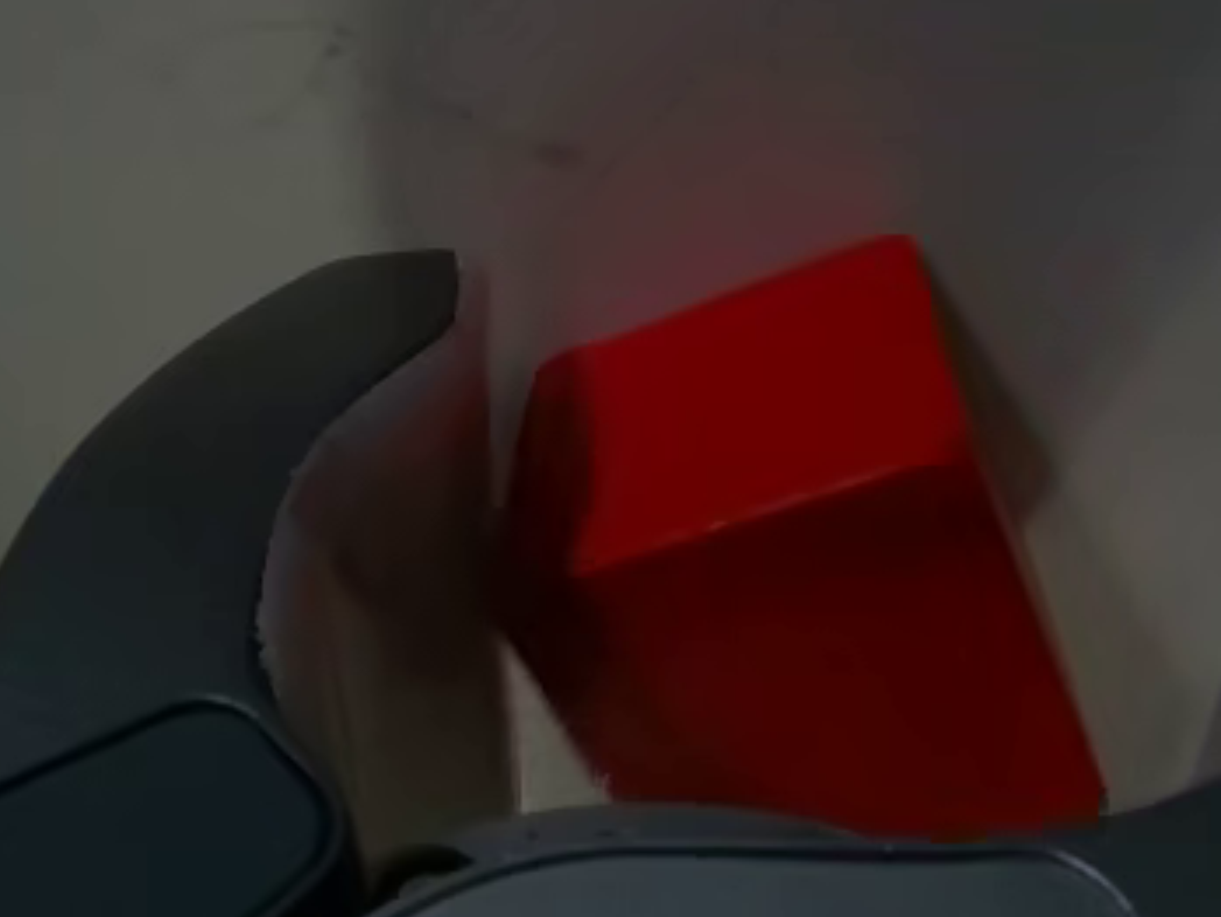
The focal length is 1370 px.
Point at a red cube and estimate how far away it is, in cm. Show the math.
Pixel: (767, 579)
Endpoints: (541, 682), (1000, 522)
Apparent size = sqrt((1000 - 541)**2 + (682 - 522)**2) = 486 px
True size ~ 4.1 cm
Depth = focal length * true size / apparent size = 1370 * 4.1 / 486 = 11.6 cm
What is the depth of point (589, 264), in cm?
13.9
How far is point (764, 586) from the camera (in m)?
0.112
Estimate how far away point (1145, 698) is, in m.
0.158
